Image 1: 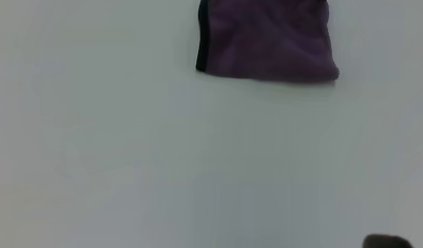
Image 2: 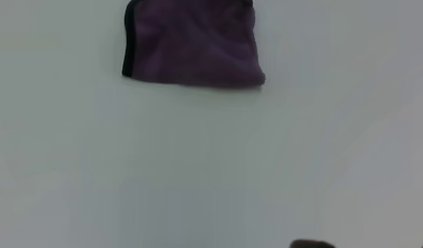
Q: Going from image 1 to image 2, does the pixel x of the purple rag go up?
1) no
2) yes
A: 1
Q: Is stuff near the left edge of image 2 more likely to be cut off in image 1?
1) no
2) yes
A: 1
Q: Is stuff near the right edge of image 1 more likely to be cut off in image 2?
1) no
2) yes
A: 1
